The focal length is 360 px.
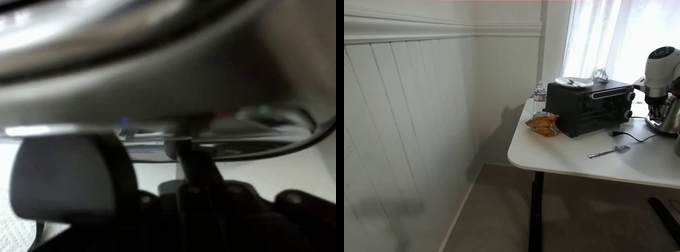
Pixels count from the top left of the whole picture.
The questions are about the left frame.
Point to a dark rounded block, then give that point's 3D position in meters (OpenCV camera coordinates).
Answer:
(64,177), at (-0.027, 0.014, 0.091)

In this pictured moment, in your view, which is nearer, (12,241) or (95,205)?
(95,205)

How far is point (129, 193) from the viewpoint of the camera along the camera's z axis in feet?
0.304

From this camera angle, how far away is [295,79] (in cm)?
6.3

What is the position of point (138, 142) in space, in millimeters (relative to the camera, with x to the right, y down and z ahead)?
(-15, 8, 177)

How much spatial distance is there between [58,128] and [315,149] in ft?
0.584

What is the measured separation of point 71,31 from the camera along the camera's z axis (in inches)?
1.79

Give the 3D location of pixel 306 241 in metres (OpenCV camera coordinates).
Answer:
(0.035, 0.030, 0.096)

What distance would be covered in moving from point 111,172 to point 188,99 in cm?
4.1

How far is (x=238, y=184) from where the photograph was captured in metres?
0.134

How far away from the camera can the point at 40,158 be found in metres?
0.093

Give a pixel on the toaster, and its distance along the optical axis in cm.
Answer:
(157,83), 4.9 cm

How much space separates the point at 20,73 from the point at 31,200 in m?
0.056

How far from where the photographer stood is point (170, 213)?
123 mm

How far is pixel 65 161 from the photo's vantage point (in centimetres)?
9.1

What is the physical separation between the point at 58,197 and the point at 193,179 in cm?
6.1

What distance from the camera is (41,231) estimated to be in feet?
0.833

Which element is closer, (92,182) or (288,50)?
(288,50)

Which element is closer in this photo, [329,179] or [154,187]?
[329,179]
